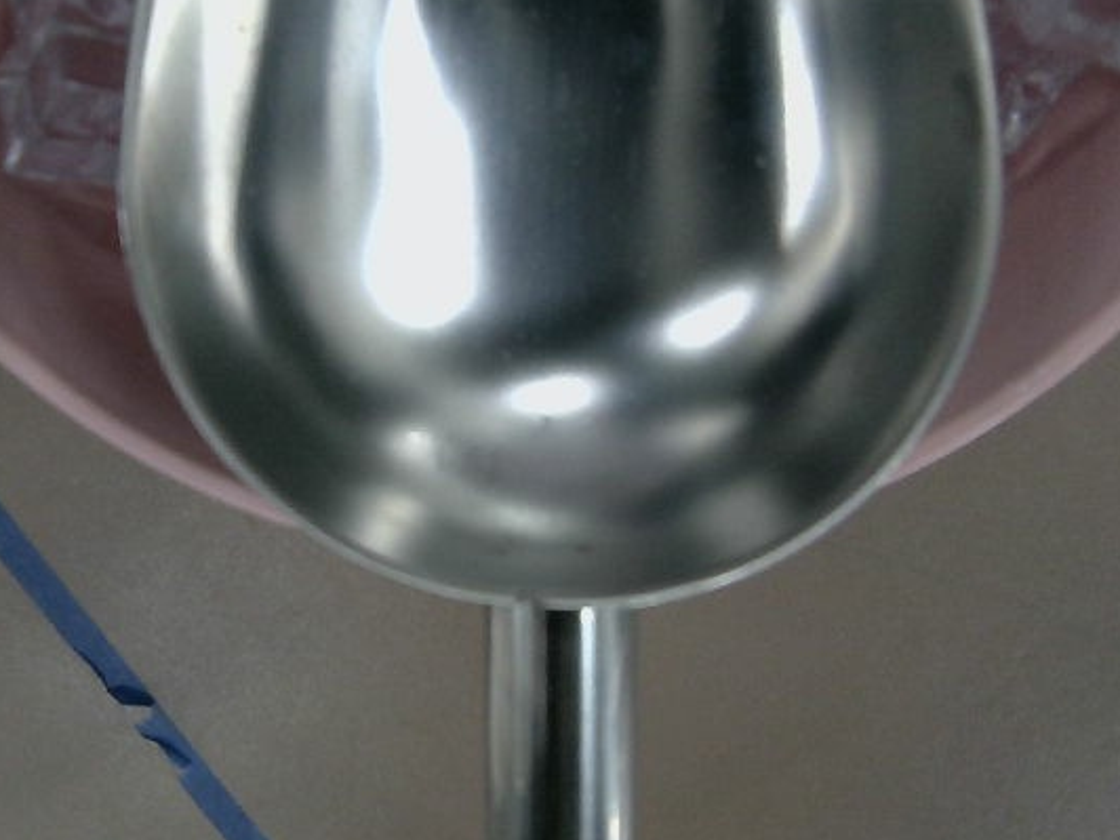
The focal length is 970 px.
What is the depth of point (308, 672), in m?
0.253
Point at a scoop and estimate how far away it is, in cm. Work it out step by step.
Position in the image: (561, 243)
Edge pixels: (194, 420), (925, 420)
Apparent size = 925 - 194 = 731 px
Actual size ~ 8.9 cm
Depth = focal length * actual size / apparent size = 970 * 8.9 / 731 = 11.8 cm
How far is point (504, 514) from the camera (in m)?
0.117
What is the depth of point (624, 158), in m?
0.118
